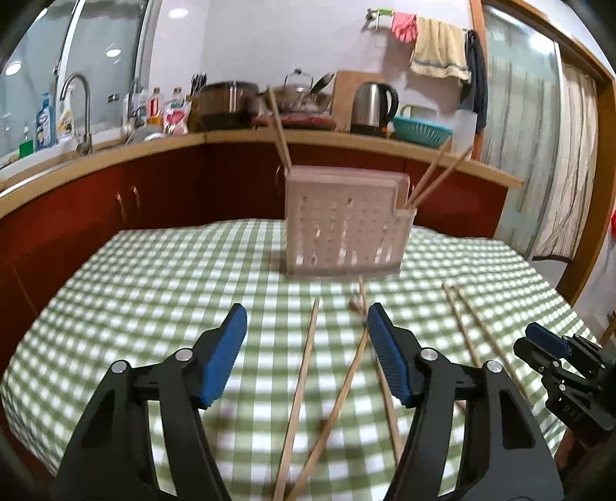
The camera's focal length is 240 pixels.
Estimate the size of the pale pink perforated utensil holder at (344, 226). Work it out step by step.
Actual span ≈ 15.4 cm
Opposite edges: (350, 168), (350, 276)
Apparent span = 276 - 168 = 108 px
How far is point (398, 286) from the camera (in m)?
0.334
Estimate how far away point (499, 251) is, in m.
0.464
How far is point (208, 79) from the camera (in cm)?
119.2
